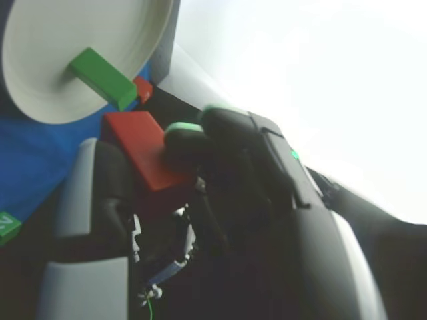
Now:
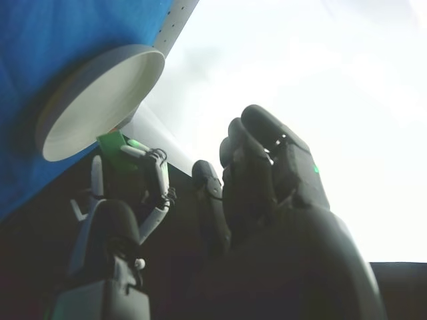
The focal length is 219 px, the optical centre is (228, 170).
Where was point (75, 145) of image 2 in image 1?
[90, 102]
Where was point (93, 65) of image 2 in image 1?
out of view
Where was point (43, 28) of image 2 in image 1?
out of view
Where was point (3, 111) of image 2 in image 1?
out of view
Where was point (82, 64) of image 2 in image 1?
out of view
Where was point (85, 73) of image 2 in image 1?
out of view
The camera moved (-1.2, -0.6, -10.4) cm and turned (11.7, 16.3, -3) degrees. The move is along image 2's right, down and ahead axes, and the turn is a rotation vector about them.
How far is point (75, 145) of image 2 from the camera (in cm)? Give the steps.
In image 1: (90, 102)
Lens distortion: small
Corrected for the turn = (90, 102) rotated by (-11.7, -16.3, 3) degrees = (-4, 127)
Shift in x = -4 - 75 = -79 px
Pixels from centre = -4 - 228 = -232 px
Depth = (focal length * move right - pixels from centre * move ahead) / shift = (219 * (-1.2) - (-232) * (-10.4)) / (-79) = (-262.8 - 2412.8) / (-79) = -2675.6 / (-79) = 33.9 cm
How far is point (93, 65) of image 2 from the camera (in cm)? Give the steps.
In image 1: out of view, so can't triangulate
Depth: about 20.4 cm
